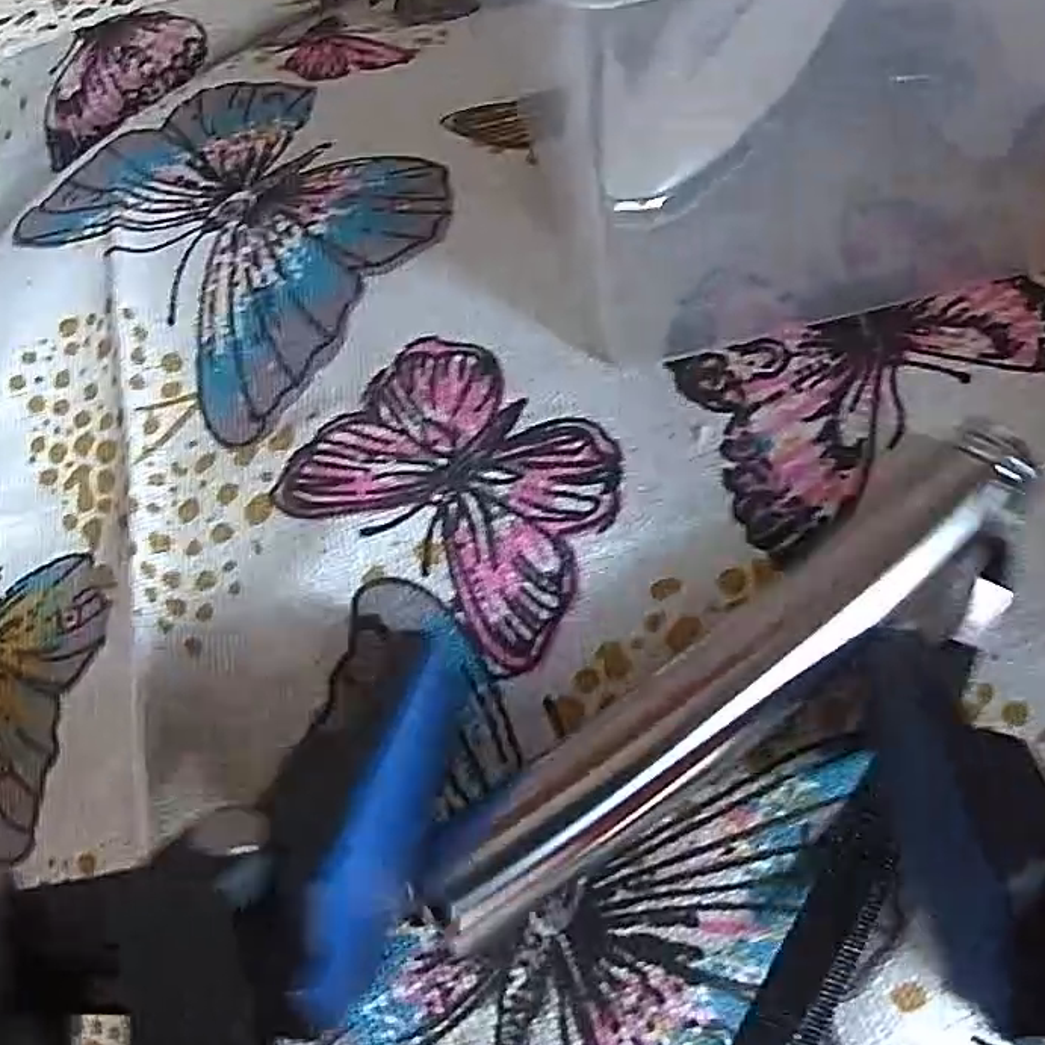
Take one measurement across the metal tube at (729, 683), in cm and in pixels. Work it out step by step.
True size ≈ 1.4 cm
Endpoints: (696, 644), (768, 730)
Size in pixels = √((768 − 696)² + (730 − 644)²) = 112 px
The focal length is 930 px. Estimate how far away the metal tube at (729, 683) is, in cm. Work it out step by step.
Depth = focal length × true size / size in pixels = 930 × 1.4 / 112 = 11.6 cm
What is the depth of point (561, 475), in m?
0.140
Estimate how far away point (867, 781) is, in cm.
11.5
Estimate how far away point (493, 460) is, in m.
0.140
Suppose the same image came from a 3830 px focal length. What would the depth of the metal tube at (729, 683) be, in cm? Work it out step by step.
Depth = focal length × true size / size in pixels = 3830 × 1.4 / 112 = 47.9 cm
